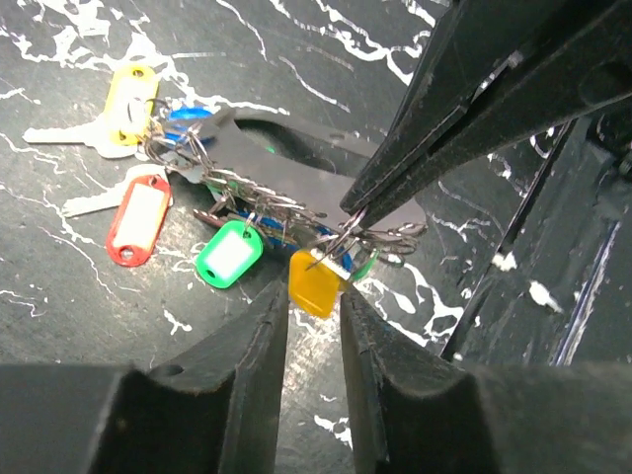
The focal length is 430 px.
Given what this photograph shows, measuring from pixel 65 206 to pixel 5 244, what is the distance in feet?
0.10

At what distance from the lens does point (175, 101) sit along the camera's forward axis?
238mm

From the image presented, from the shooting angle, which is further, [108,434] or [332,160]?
[332,160]

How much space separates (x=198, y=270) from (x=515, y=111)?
0.528 feet

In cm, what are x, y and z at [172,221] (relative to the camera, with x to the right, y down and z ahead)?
(-7.5, -0.8, 22.4)

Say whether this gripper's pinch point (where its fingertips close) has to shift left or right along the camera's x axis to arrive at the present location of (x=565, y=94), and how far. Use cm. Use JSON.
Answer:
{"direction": "right", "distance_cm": 5.4}

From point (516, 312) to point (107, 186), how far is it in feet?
0.83

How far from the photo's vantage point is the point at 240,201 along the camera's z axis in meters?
0.20

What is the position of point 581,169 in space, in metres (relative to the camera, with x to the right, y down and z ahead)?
(0.196, -0.050, 0.311)

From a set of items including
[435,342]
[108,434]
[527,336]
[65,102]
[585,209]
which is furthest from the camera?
[585,209]

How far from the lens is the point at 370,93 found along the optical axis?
273 millimetres

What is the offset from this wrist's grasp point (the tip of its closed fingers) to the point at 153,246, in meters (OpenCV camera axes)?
(-0.081, -0.014, 0.068)

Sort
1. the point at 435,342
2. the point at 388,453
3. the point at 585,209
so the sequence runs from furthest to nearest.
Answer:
1. the point at 585,209
2. the point at 435,342
3. the point at 388,453

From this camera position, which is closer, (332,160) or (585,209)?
(332,160)

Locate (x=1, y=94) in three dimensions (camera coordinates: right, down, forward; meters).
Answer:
(-0.159, -0.072, 0.215)

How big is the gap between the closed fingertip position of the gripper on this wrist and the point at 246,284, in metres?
0.09

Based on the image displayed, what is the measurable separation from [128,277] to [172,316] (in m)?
0.03

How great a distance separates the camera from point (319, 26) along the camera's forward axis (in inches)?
10.76

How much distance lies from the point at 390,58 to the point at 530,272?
16.9cm

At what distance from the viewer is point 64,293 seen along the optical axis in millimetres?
204

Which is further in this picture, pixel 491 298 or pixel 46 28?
pixel 491 298

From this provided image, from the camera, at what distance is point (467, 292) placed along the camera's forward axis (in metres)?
0.26

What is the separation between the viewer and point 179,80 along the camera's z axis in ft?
0.79

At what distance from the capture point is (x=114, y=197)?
0.22m

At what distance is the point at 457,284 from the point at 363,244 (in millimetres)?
131

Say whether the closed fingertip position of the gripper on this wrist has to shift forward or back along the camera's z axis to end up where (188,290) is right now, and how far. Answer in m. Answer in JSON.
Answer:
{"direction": "forward", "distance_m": 0.069}

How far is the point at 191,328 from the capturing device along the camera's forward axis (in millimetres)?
215
